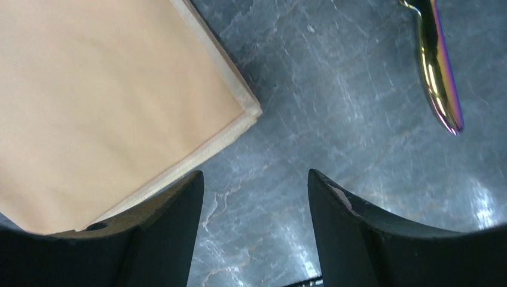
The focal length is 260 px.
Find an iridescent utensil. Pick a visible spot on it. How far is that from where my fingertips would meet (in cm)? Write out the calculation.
Where the fingertips would meet: pixel (254, 176), depth ≈ 14.9 cm
Iridescent utensil: pixel (433, 59), depth ≈ 17.1 cm
Ahead = object depth - fingertip depth = 17.1 - 14.9 = 2.2 cm
Right of the fingertips ≈ 12.0 cm
Down from the fingertips ≈ -7.5 cm
Straight-line distance = sqrt(ahead^2 + right^2 + down^2) = sqrt(2.2^2 + 12.0^2 + (-7.5)^2) = 14.3 cm
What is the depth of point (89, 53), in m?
0.180
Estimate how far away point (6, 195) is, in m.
0.236
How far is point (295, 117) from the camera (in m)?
0.196
